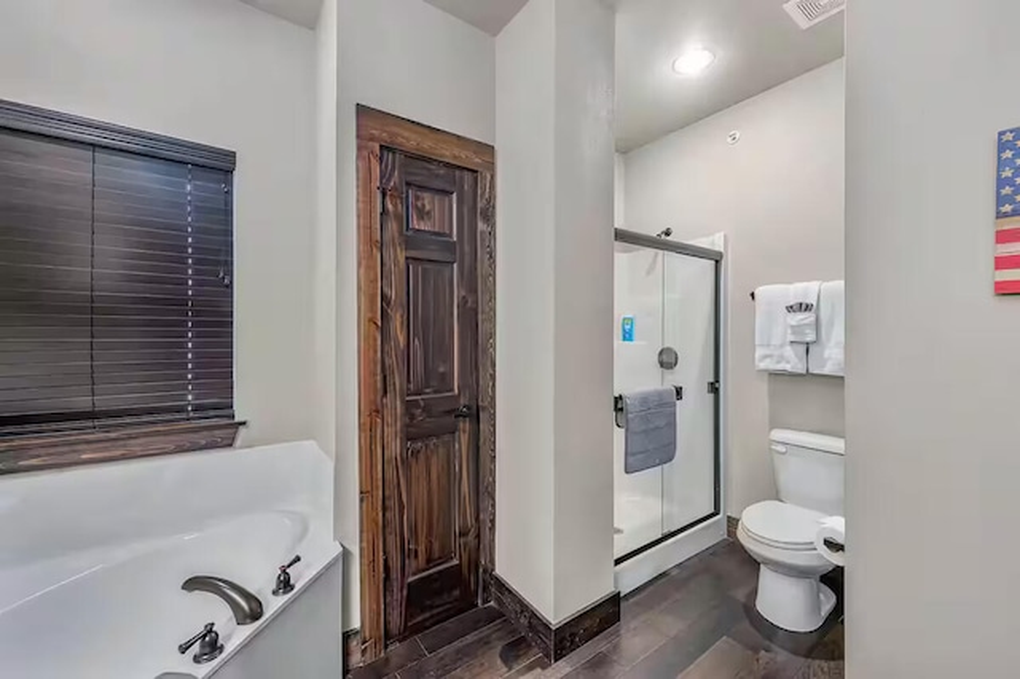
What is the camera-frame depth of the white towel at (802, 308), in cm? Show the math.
Opposite edges: (803, 282), (799, 343)
Actual size across the view: about 31.0 cm
Size in pixels = sqrt((803 - 799)^2 + (343 - 282)^2) = 61 px
Focal length: about 430 px
Depth = focal length * actual size / size in pixels = 430 * 31.0 / 61 = 218.5 cm
